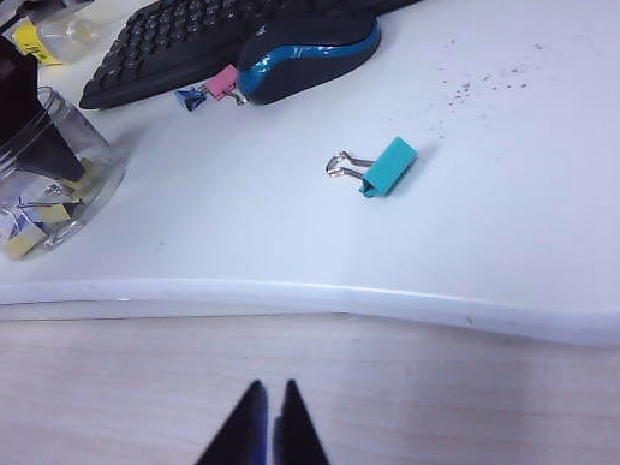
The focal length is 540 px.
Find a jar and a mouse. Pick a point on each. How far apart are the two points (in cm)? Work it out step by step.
Jar: at (24, 209), depth ≈ 34.4 cm
Mouse: at (299, 51), depth ≈ 32.6 cm
Difference in the image plane ≈ 19.8 cm
Depth difference = 34.4 − 32.6 = 1.8 cm
Total distance = √(difference in the image plane² + depth difference²) = √(19.8² + 1.8²) = 19.9 cm
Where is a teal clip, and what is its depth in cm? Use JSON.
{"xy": [398, 158], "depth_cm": 23.4}
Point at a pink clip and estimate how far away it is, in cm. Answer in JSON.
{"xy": [221, 83], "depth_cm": 40.3}
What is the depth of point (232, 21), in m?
0.435
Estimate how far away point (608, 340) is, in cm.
16.5
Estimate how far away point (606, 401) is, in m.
0.183
